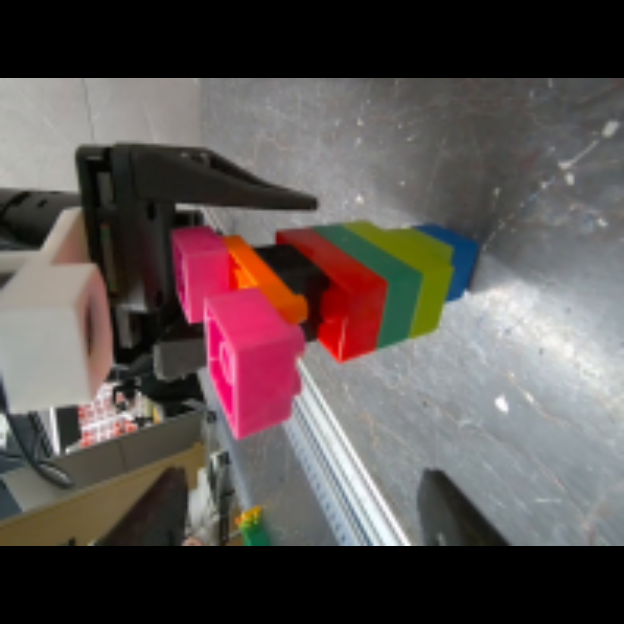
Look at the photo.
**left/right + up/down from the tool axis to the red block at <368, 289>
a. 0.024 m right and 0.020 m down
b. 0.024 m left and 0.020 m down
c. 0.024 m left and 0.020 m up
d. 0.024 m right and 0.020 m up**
d

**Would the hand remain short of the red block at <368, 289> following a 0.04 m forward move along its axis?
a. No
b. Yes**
b

